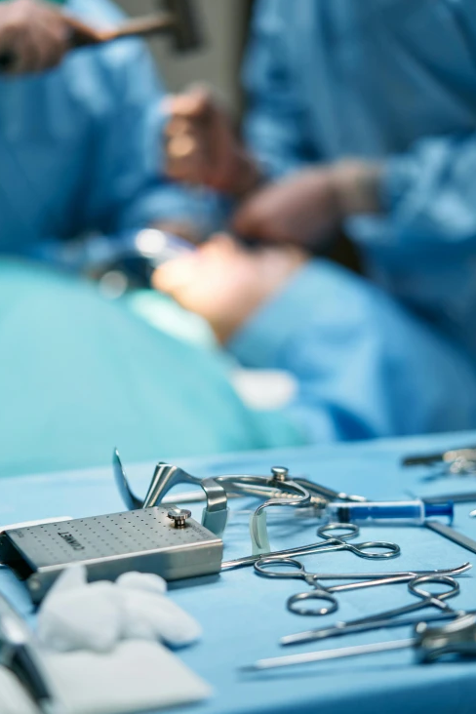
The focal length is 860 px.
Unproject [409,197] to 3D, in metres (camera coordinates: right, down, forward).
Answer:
(0.33, -0.31, 1.68)

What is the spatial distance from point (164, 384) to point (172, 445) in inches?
4.3

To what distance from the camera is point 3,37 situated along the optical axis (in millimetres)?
1147

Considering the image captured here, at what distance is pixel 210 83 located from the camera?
7.32ft

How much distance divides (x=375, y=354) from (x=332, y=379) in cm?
10

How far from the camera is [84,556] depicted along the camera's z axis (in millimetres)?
558

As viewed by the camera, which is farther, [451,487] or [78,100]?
[78,100]

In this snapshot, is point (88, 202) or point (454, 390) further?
point (88, 202)

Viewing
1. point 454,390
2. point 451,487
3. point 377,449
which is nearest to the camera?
point 451,487

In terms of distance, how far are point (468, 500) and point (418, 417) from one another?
701mm

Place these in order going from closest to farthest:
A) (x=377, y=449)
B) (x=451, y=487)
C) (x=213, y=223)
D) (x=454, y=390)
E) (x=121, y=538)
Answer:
(x=121, y=538) < (x=451, y=487) < (x=377, y=449) < (x=454, y=390) < (x=213, y=223)

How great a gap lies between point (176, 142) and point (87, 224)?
0.37 meters

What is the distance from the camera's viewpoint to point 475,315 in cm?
169

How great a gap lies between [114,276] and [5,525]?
1.02 meters

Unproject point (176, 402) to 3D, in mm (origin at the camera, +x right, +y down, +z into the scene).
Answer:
(-80, 59, 1117)

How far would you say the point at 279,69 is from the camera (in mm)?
2072

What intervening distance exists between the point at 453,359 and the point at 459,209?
28 cm

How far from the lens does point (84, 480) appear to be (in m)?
0.85

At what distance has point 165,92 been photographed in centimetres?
195

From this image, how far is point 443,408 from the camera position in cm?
153

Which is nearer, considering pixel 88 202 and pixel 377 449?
pixel 377 449

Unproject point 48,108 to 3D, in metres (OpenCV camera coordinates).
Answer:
(-0.39, -0.51, 1.79)

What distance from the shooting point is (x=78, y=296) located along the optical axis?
3.98 ft
